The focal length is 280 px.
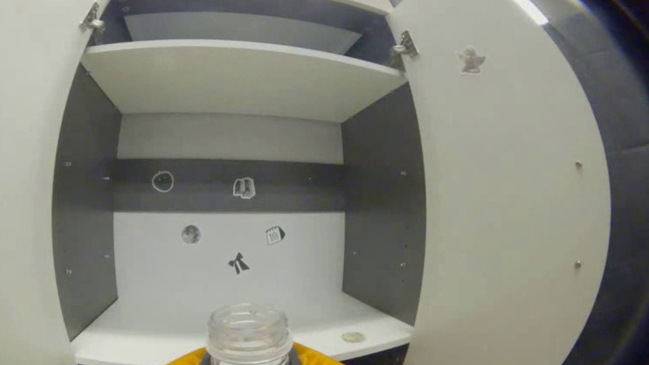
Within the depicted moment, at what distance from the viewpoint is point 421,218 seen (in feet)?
1.339

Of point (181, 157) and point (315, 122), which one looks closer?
point (181, 157)

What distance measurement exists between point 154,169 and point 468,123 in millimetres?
551

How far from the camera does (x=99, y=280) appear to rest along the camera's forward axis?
32.7cm

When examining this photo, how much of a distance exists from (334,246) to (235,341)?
549 mm

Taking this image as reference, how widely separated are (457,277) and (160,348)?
41.2cm

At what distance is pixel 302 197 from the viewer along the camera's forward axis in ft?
1.990

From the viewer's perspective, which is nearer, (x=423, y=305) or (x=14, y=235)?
(x=14, y=235)

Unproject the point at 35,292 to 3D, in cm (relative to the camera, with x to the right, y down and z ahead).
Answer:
(-26.2, 11.5, 13.0)

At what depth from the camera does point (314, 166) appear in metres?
0.628

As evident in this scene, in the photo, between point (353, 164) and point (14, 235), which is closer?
point (14, 235)

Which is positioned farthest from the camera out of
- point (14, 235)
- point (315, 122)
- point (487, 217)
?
point (315, 122)

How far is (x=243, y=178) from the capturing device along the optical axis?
1.823 feet

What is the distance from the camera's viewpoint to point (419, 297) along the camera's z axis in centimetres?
38.1

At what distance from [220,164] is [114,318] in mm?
404

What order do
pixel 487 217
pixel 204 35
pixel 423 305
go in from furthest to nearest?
pixel 204 35, pixel 423 305, pixel 487 217

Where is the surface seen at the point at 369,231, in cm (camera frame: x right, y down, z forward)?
(9.3, 10.8, 54.1)

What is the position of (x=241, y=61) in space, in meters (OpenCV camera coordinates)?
(-0.111, -0.207, 0.365)

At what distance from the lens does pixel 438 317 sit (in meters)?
0.328

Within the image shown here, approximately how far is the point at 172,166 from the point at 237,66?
10.61 inches

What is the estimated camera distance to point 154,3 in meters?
0.330

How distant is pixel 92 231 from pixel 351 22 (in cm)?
65.7

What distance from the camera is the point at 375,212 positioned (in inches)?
20.77
